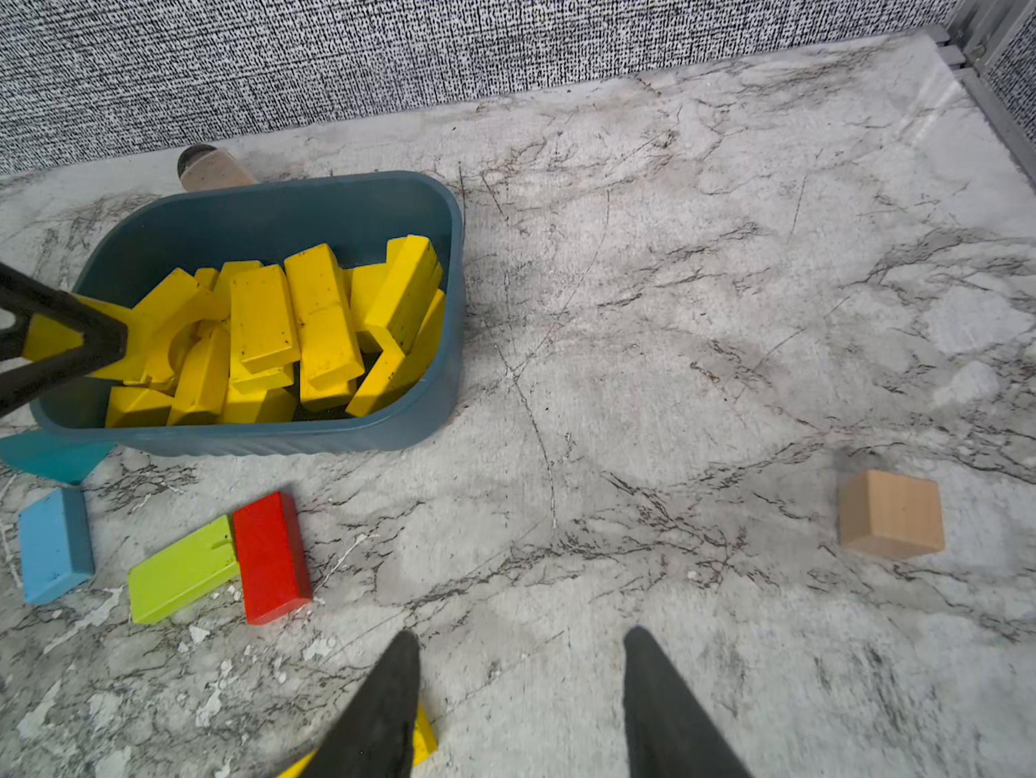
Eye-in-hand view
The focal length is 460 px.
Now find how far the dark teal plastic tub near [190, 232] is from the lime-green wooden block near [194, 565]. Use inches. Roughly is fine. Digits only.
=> 8
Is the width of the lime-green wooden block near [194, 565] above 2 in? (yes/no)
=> No.
